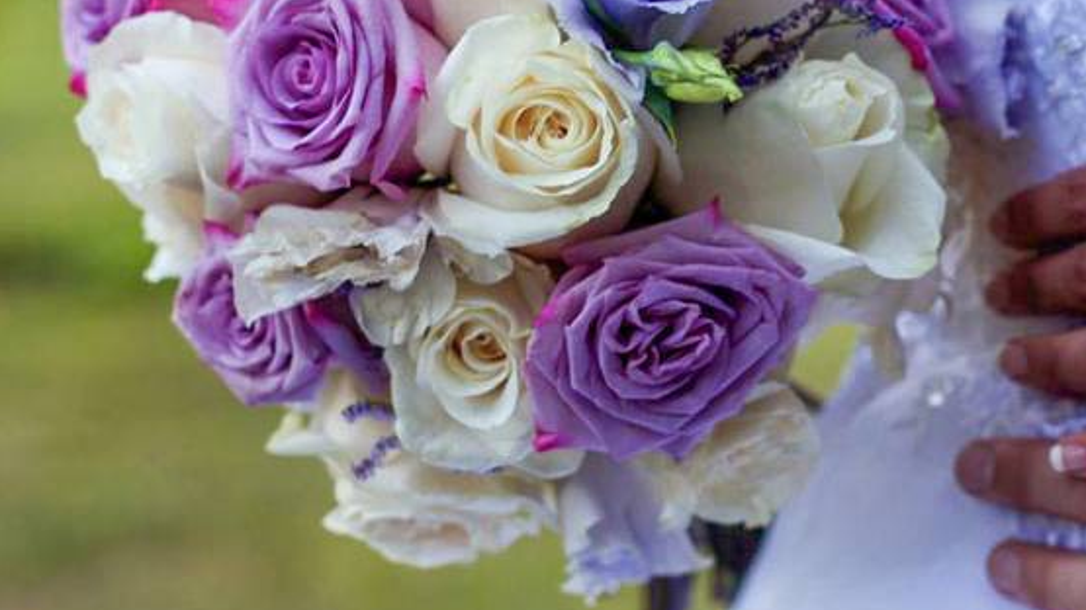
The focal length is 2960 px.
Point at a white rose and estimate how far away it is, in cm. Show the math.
Location: (826, 167)
Edge pixels: (679, 143), (944, 186)
Apparent span = sqrt((944 - 679)**2 + (186 - 143)**2) = 268 px
Physical span ~ 7.4 cm
Depth = focal length * physical span / apparent span = 2960 * 7.4 / 268 = 81.7 cm
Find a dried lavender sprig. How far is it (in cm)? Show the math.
Location: (793, 38)
Edge pixels: (724, 65), (895, 16)
Apparent span = sqrt((895 - 724)**2 + (65 - 16)**2) = 178 px
Physical span ~ 5.0 cm
Depth = focal length * physical span / apparent span = 2960 * 5.0 / 178 = 83.1 cm
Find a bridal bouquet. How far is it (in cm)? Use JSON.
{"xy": [525, 116], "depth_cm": 79.1}
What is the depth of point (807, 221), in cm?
82.2
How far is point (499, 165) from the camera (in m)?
0.788
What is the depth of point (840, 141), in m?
0.818
